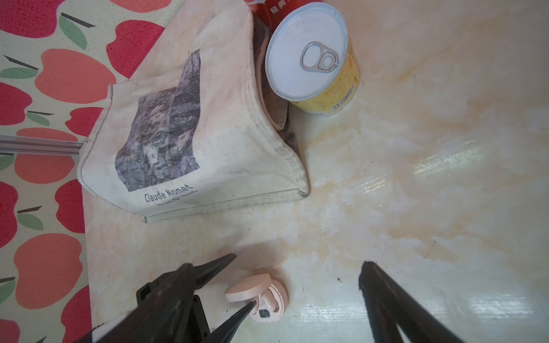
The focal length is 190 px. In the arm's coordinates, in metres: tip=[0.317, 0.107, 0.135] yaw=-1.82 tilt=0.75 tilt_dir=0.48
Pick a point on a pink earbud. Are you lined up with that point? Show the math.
Pink earbud: at (269, 296)
Going straight down, the gripper lands at: (340, 224)
Offset right in the picture ≈ -0.073 m
Offset up in the picture ≈ -0.078 m
Picture right, in the arm's axes = (cos(yaw), sin(yaw)) = (cos(-1.82), sin(-1.82)) = (-0.247, -0.969)
Picture up, in the arm's axes = (-sin(yaw), cos(yaw)) = (0.969, -0.247)
Move = offset right × picture right + offset up × picture up = -0.073 × (-0.247, -0.969) + (-0.078) × (0.969, -0.247) = (-0.058, 0.090) m
Goal = tip + move = (0.317, 0.107) + (-0.058, 0.090) = (0.259, 0.197) m
Distance to move = √((-0.058)² + 0.090²) = 0.107 m
Lined up (within 0.02 m)? 0.107 ≥ 0.02, so no
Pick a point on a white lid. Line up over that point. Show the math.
White lid: at (306, 50)
Going straight down, the gripper lands at: (340, 224)
Offset right in the picture ≈ -0.009 m
Offset up in the picture ≈ 0.144 m
Picture right, in the arm's axes = (cos(yaw), sin(yaw)) = (cos(-1.82), sin(-1.82)) = (-0.247, -0.969)
Picture up, in the arm's axes = (-sin(yaw), cos(yaw)) = (0.969, -0.247)
Move = offset right × picture right + offset up × picture up = -0.009 × (-0.247, -0.969) + 0.144 × (0.969, -0.247) = (0.142, -0.027) m
Goal = tip + move = (0.317, 0.107) + (0.142, -0.027) = (0.459, 0.080) m
Distance to move = √(0.142² + (-0.027)²) = 0.145 m
Already lined up (within 0.02 m)? 0.145 ≥ 0.02, so no
